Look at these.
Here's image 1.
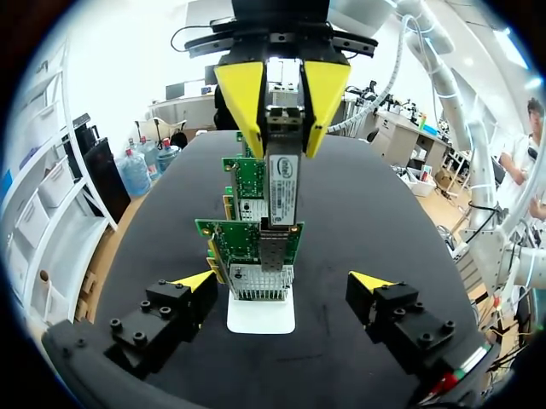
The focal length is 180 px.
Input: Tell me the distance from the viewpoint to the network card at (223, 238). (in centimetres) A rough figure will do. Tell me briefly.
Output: I'd estimate 11 centimeters.
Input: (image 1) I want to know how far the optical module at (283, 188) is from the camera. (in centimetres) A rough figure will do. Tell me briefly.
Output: I'd say 8 centimeters.
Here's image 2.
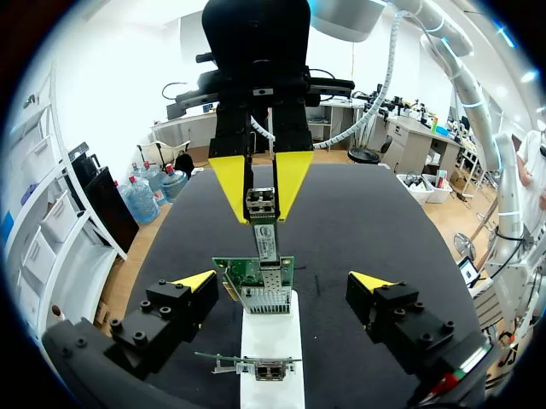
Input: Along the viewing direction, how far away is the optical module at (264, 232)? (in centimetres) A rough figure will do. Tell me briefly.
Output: Estimated at 12 centimeters.
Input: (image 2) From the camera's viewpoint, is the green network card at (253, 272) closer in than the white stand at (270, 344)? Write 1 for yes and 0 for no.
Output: 1
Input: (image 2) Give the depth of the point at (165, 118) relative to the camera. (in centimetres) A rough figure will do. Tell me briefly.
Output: The depth is 209 centimeters.
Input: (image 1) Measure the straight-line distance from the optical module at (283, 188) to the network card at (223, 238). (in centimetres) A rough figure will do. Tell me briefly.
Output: Roughly 6 centimeters.
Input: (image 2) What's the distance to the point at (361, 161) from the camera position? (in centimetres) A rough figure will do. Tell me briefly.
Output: The point at (361, 161) sits about 144 centimeters away.
